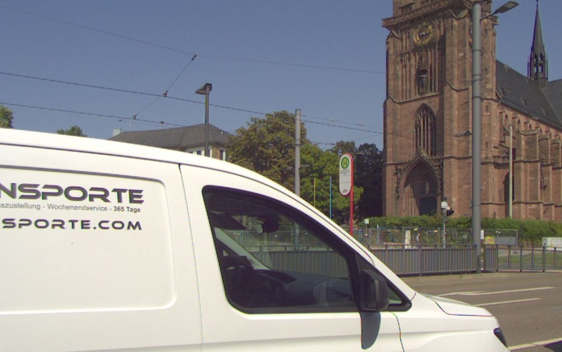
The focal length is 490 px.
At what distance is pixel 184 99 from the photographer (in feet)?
6.72

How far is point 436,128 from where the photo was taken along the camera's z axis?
71.8 metres

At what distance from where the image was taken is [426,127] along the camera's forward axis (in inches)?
2897

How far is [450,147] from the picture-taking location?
68.8 metres

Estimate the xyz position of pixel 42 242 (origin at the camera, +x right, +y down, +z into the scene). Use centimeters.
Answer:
(-83, 22, 163)

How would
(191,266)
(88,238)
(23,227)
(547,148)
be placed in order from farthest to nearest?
(547,148)
(191,266)
(88,238)
(23,227)

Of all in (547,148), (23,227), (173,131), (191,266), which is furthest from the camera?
(547,148)

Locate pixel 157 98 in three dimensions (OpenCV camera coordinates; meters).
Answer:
(-0.50, -0.30, 1.96)

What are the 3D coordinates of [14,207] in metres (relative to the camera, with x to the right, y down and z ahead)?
(-0.92, 0.10, 1.62)

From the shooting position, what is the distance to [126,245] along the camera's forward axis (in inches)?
66.8

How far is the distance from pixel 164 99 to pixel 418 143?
7441 centimetres

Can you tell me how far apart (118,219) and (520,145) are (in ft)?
263

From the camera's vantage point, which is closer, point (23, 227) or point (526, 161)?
point (23, 227)

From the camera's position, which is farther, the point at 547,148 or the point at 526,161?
the point at 547,148

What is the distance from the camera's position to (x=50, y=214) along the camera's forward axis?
1611 mm

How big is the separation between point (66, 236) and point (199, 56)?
87 centimetres

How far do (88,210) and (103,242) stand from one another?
0.15m

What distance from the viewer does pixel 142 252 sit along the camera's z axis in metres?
1.72

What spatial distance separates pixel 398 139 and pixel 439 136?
6331 millimetres

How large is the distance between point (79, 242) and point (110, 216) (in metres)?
0.15

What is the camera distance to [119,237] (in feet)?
5.91

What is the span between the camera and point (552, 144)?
3177 inches
